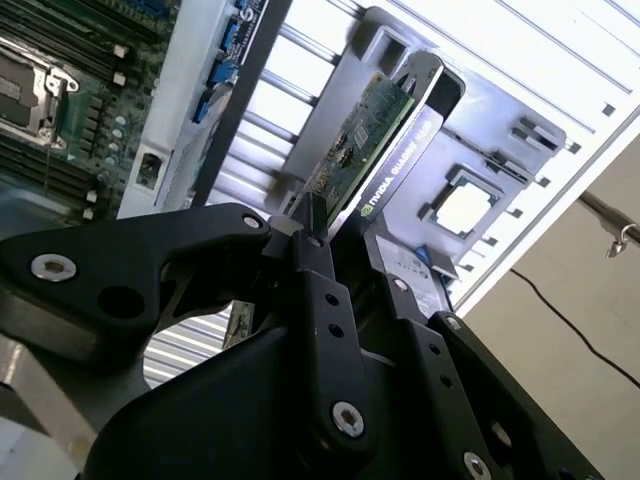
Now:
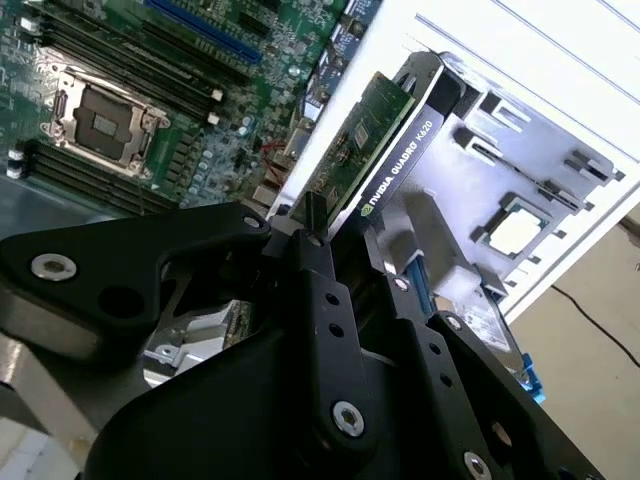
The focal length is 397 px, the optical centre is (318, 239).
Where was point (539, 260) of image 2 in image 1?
[495, 242]
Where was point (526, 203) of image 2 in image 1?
[473, 176]
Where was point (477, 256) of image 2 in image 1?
[426, 236]
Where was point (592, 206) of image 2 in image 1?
[548, 182]
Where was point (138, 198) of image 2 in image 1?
[53, 169]
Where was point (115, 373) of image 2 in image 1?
on the gripper
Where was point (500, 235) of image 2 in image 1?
[446, 212]
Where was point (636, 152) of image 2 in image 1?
[591, 121]
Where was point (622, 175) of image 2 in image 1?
[578, 147]
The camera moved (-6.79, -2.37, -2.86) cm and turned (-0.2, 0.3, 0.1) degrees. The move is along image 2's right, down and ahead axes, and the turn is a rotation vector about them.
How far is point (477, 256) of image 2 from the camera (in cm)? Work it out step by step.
In image 1: (426, 236)
Lens distortion: small
Corrected for the turn = (426, 236) rotated by (0.2, -0.3, -0.1) degrees = (424, 234)
Disparity in x = 424 - 477 = -53 px
Pixels from centre = 424 - 318 = 106 px
Depth = (focal length * move right - pixels from centre * move ahead) / disparity = (397 * (-6.79) - 106 * (-2.86)) / (-53) = (-2695.63 - (-303.16)) / (-53) = -2392.47 / (-53) = 45.1 cm
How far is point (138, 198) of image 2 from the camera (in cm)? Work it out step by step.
In image 1: (53, 169)
Lens distortion: small
Corrected for the turn = (53, 169) rotated by (0.2, -0.3, -0.1) degrees = (50, 168)
Disparity in x = 50 - 138 = -88 px
Pixels from centre = 50 - 318 = -268 px
Depth = (focal length * move right - pixels from centre * move ahead) / disparity = (397 * (-6.79) - (-268) * (-2.86)) / (-88) = (-2695.63 - 766.48) / (-88) = -3462.11 / (-88) = 39.3 cm
